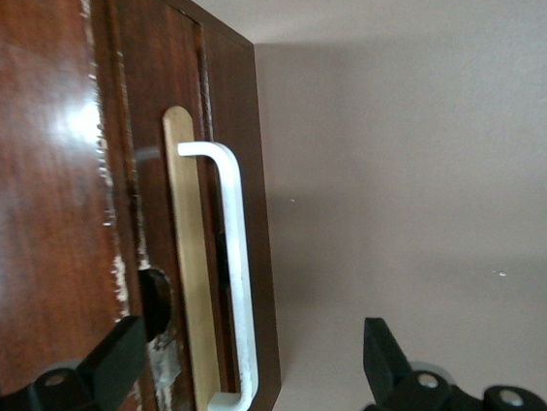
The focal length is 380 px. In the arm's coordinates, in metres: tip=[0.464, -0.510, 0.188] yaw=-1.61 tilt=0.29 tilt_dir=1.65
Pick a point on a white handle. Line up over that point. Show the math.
White handle: at (226, 404)
Where the gripper would land: (327, 235)
Error right in the image ≈ -0.034 m
Error up in the image ≈ -0.069 m
Image right, in the arm's axes = (cos(yaw), sin(yaw)) = (cos(-1.61), sin(-1.61)) = (-0.039, -0.999)
Image up, in the arm's axes = (-sin(yaw), cos(yaw)) = (0.999, -0.039)
Move = error right × image right + error up × image up = -0.034 × (-0.039, -0.999) + (-0.069) × (0.999, -0.039) = (-0.068, 0.037) m
Goal = tip + move = (0.464, -0.510) + (-0.068, 0.037) = (0.396, -0.473) m
Length of the move = √((-0.068)² + 0.037²) = 0.077 m
Lined up before the move (within 0.02 m)? 0.077 ≥ 0.02, so no
